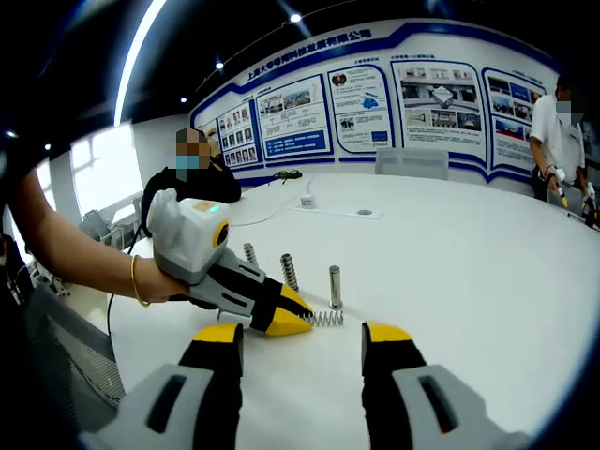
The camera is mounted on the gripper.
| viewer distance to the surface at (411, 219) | 42.4 cm. |
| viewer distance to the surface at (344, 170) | 232.0 cm. |
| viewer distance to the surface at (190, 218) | 14.4 cm. |
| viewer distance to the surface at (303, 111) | 221.9 cm. |
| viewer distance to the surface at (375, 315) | 20.4 cm. |
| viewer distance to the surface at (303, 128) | 235.2 cm. |
